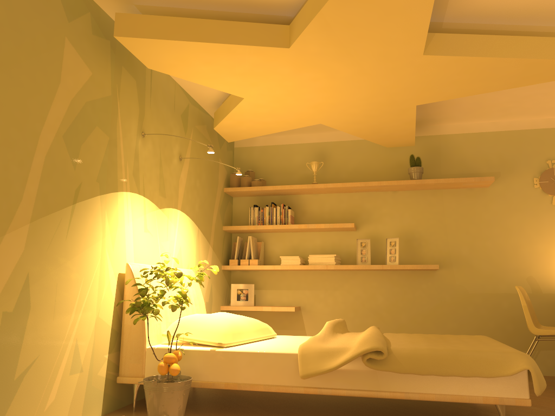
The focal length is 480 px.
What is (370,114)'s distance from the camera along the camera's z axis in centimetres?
393

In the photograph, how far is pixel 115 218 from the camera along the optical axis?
299 cm

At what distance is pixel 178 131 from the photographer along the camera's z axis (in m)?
3.93

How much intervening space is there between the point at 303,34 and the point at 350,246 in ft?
8.61

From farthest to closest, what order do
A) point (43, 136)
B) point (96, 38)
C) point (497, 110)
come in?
1. point (497, 110)
2. point (96, 38)
3. point (43, 136)

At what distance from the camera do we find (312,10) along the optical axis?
258 centimetres

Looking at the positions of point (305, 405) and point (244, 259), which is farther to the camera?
point (244, 259)

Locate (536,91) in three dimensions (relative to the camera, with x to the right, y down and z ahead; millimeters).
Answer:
(2183, -980, 4053)

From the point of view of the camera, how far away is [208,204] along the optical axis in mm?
4531

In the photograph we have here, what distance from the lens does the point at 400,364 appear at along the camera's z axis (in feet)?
8.15

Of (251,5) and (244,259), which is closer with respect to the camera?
(251,5)

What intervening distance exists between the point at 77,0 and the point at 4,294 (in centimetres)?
164

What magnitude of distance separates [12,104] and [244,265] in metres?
2.93

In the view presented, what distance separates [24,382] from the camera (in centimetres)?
221

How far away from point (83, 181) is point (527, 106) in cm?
384

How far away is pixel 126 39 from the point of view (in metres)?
2.79

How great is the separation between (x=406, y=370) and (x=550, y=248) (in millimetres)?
2770

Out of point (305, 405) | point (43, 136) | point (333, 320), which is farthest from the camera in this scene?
point (333, 320)

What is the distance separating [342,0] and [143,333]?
7.17ft

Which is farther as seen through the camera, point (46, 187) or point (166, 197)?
point (166, 197)

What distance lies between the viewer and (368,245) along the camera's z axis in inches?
185

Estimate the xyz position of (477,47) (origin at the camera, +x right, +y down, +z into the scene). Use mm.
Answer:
(1233, -988, 2966)

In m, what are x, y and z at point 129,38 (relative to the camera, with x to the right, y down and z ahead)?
(-0.85, -0.98, 2.78)
